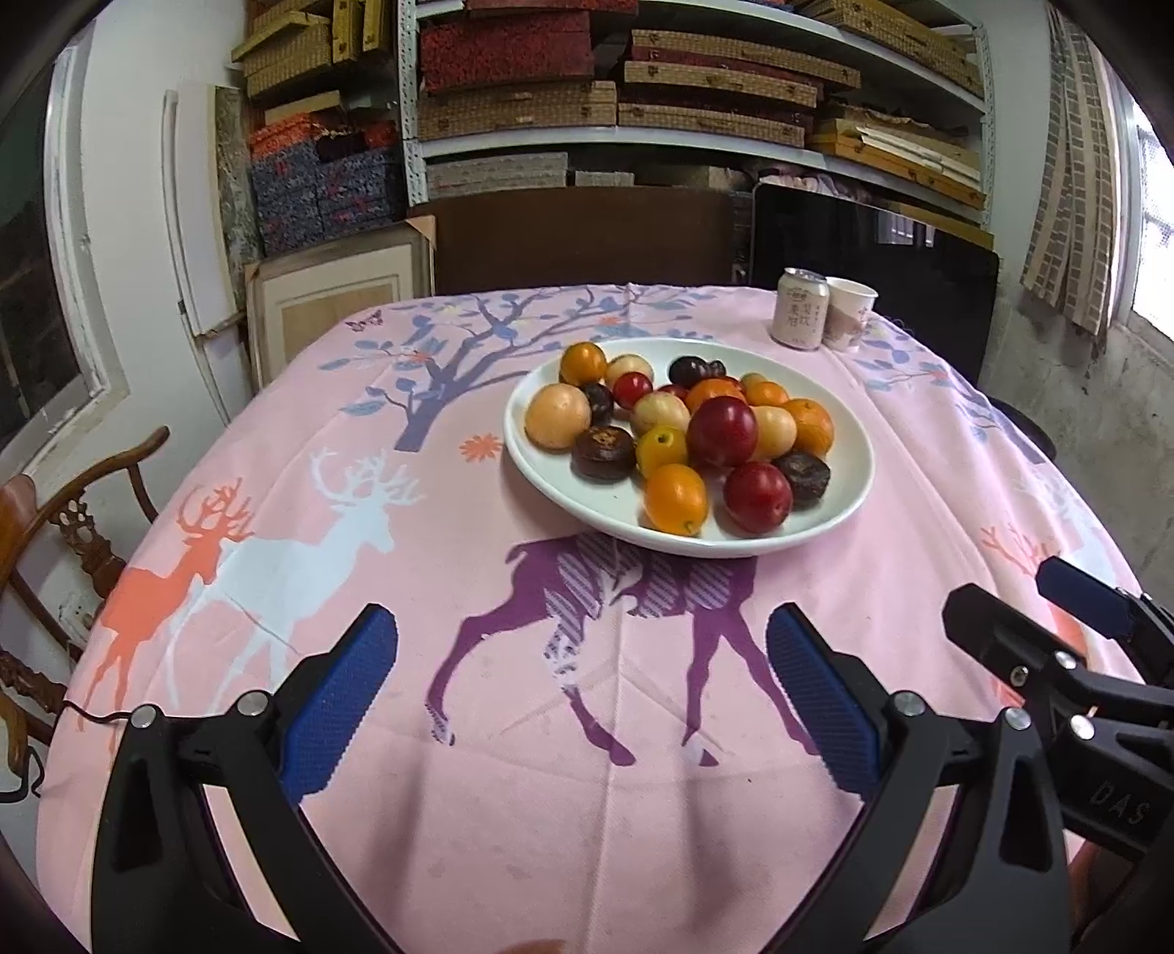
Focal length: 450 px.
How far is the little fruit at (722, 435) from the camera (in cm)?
25.0
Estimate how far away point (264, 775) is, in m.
0.046
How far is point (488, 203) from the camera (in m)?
1.024
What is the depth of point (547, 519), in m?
0.270
